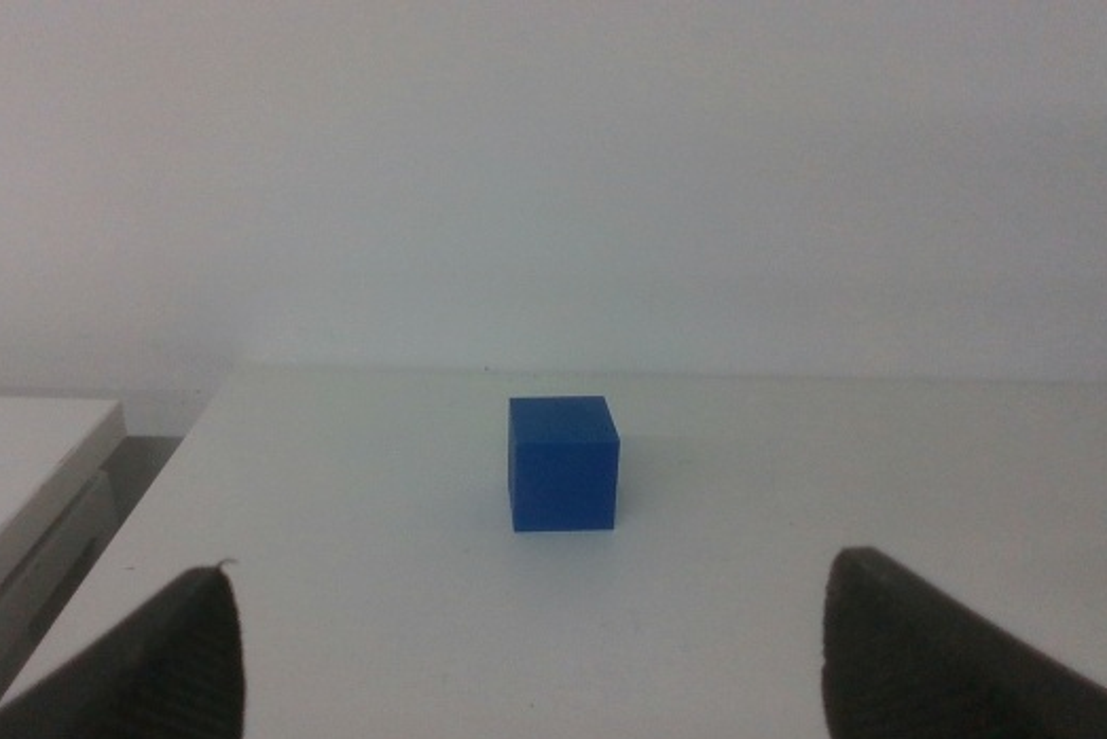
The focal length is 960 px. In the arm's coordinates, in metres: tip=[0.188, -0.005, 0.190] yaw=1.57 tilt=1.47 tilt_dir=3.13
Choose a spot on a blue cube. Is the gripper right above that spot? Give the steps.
Blue cube: pixel (564, 460)
Spot straight below the gripper: below the picture
Gap right in the picture ≈ 0.033 m
Gap up in the picture ≈ 0.287 m
Picture right, in the arm's axes = (cos(yaw), sin(yaw)) = (cos(1.57), sin(1.57)) = (0.001, 1.000)
Picture up, in the arm's axes = (-sin(yaw), cos(yaw)) = (-1.000, 0.001)
Move = gap right × picture right + gap up × picture up = 0.033 × (0.001, 1.000) + 0.287 × (-1.000, 0.001) = (-0.287, 0.033) m
Goal = tip + move = (0.188, -0.005) + (-0.287, 0.033) = (-0.099, 0.028) m
Length of the move = √((-0.287)² + 0.033²) = 0.289 m
Lined up (within 0.02 m)? 0.289 ≥ 0.02, so no
